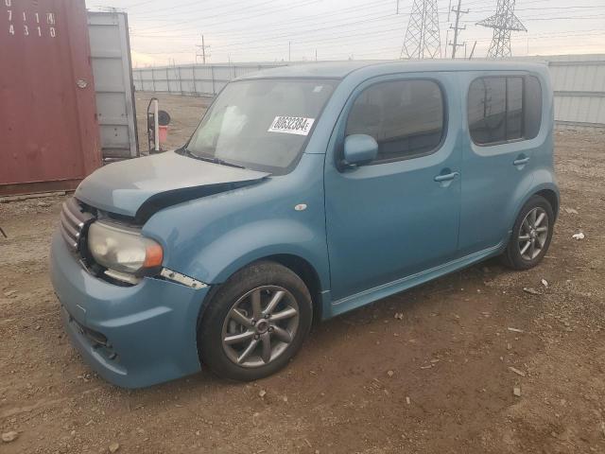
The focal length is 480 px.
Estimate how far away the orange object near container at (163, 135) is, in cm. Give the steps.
Edges: (163, 125), (161, 143)
True size ~ 30.7 cm
Size in the image = sqrt((163 - 161)**2 + (143 - 125)**2) = 18 px
Depth = focal length * true size / size in the image = 480 * 30.7 / 18 = 818.7 cm
